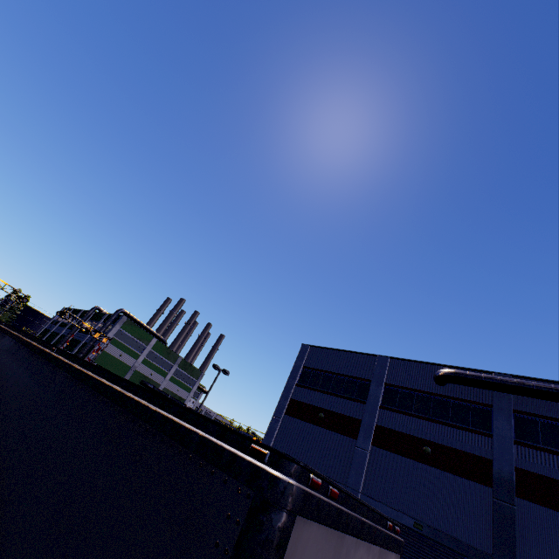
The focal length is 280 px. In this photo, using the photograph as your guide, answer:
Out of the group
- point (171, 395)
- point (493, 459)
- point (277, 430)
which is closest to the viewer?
point (493, 459)

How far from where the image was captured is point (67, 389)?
3.35m

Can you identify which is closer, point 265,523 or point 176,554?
point 265,523

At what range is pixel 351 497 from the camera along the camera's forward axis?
2.09 m

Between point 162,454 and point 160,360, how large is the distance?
66.3 meters

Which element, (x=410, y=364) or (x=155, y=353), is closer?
(x=410, y=364)

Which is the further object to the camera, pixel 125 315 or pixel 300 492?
pixel 125 315

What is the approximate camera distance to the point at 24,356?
16.4ft

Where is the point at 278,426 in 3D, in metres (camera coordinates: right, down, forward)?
(-0.12, 12.96, 24.61)

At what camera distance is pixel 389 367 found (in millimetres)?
23391

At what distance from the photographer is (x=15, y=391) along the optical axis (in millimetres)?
4125

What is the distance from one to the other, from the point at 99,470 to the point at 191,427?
912 millimetres

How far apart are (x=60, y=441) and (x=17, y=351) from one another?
3.99m

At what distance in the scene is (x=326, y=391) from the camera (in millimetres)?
24703

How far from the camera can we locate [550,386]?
1650 centimetres

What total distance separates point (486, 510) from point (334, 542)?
20.7 meters

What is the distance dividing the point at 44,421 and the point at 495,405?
23257 mm

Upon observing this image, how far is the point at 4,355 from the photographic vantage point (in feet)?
18.7

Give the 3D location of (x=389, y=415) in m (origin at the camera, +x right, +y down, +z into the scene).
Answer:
(8.22, 10.18, 20.95)

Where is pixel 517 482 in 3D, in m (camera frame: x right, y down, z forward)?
(13.20, 11.26, 15.50)

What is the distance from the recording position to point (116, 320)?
56031mm

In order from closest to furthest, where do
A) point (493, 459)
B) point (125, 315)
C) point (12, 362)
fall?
point (12, 362)
point (493, 459)
point (125, 315)

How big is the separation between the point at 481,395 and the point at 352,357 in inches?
383
